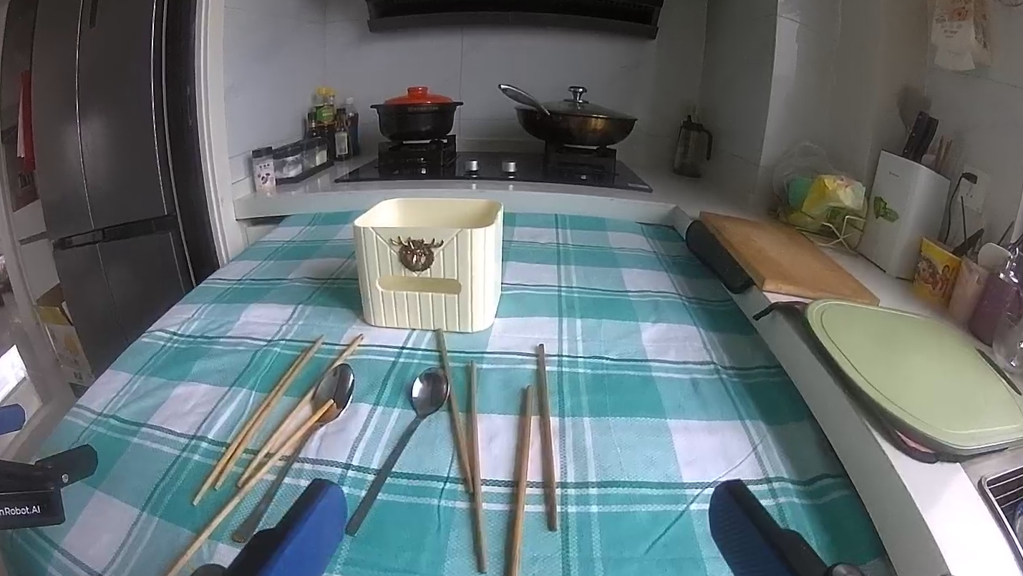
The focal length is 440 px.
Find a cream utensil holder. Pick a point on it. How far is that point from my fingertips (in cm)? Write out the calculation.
Where the fingertips would meet: pixel (530, 472), depth: about 12.9 cm
Cream utensil holder: pixel (427, 254), depth: about 45.3 cm
Ahead = object depth - fingertip depth = 45.3 - 12.9 = 32.4 cm
Right of the fingertips: about -10.6 cm
Down from the fingertips: about -13.8 cm
Distance = sqrt(ahead^2 + right^2 + down^2) = sqrt(32.4^2 + (-10.6)^2 + (-13.8)^2) = 36.8 cm
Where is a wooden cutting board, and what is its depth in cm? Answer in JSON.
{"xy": [782, 261], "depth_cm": 56.7}
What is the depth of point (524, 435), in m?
0.37
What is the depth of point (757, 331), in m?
0.55
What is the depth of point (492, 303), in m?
0.52
